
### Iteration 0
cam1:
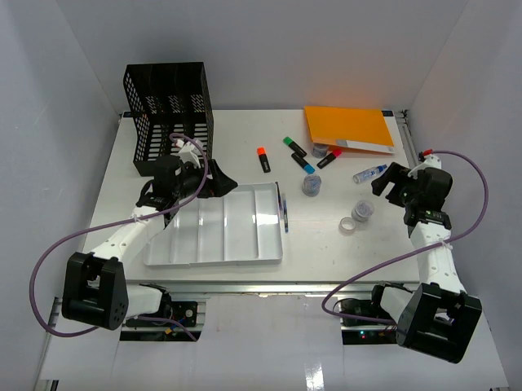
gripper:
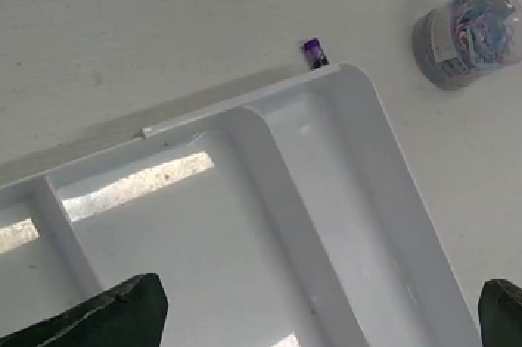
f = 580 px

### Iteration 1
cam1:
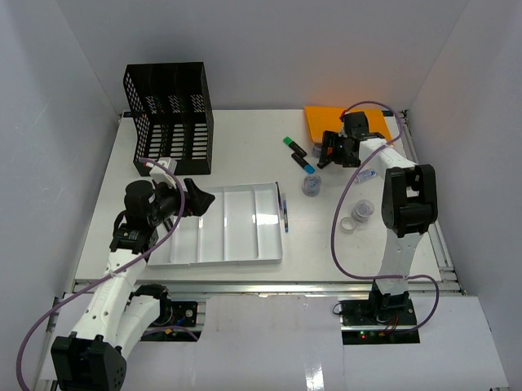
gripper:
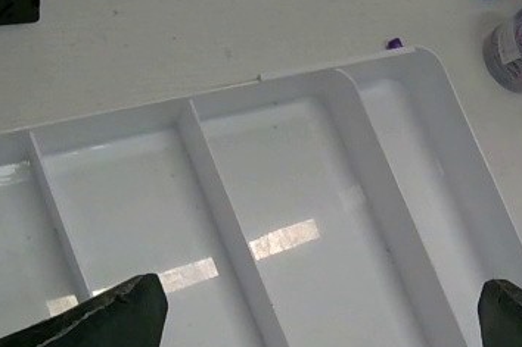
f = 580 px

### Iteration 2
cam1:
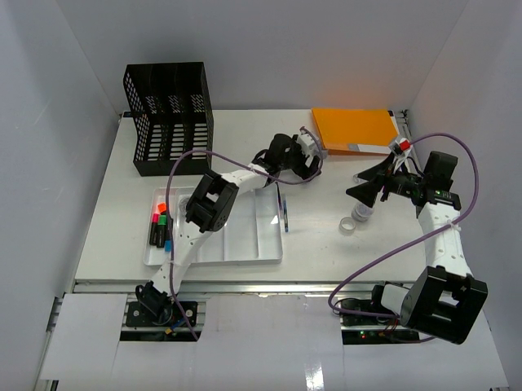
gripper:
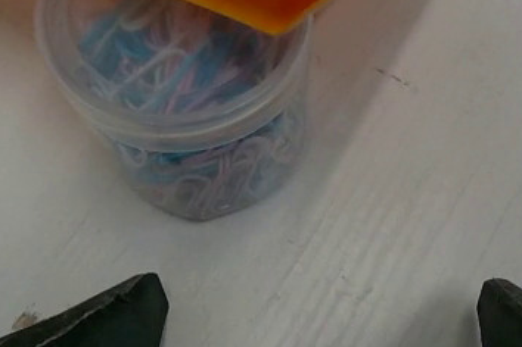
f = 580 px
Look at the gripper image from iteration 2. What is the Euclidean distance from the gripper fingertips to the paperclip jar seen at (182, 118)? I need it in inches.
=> 2.2 in
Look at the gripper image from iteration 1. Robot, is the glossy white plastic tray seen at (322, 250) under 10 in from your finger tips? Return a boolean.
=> true
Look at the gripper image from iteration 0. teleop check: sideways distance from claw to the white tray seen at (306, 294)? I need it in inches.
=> left by 0.6 in
